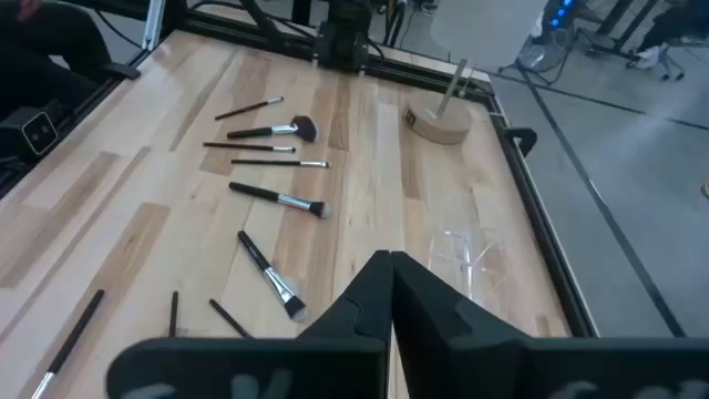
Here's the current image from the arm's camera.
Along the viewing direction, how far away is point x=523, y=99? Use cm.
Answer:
298.1 centimetres
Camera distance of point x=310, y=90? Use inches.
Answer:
28.4 inches
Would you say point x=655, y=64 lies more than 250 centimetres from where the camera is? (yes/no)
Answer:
Yes
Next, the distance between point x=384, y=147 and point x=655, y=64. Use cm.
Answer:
522.6 centimetres
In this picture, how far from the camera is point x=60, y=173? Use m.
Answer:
0.452 metres
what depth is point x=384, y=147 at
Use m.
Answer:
0.651 metres
